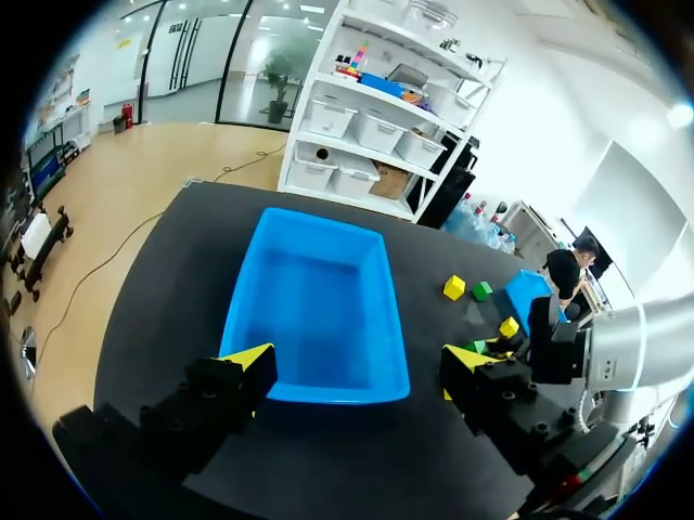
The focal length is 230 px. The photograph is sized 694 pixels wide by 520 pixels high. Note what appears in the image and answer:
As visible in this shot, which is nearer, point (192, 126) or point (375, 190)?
point (375, 190)

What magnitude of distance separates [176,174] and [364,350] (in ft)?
6.869

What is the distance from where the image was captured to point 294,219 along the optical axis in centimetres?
29.3

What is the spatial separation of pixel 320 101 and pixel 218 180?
102.8 cm

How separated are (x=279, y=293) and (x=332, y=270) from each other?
9.2cm

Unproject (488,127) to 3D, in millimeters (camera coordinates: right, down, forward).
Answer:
(1366, -1441, 1778)

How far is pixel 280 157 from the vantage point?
2.043 metres

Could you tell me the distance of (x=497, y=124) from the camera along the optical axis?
174.8 centimetres

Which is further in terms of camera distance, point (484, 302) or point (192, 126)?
point (192, 126)

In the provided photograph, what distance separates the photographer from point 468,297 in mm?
440

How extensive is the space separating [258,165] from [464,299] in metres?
2.058

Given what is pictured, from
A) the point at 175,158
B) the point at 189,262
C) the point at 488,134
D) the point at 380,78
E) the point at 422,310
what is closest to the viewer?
the point at 189,262

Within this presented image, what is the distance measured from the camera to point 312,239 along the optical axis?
0.320 meters

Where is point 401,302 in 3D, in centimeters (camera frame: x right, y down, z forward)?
(7.1, 6.1, 35.9)

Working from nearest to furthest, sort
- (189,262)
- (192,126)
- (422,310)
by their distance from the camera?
(189,262), (422,310), (192,126)

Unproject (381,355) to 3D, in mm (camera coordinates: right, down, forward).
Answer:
(26, 100, 237)

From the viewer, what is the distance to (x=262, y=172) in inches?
69.73

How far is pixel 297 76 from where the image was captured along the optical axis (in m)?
2.035

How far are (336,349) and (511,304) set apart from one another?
1.595 ft

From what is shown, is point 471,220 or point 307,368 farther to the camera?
point 471,220

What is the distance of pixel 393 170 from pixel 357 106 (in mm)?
617

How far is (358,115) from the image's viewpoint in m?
1.345

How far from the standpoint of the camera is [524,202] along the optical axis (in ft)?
7.964
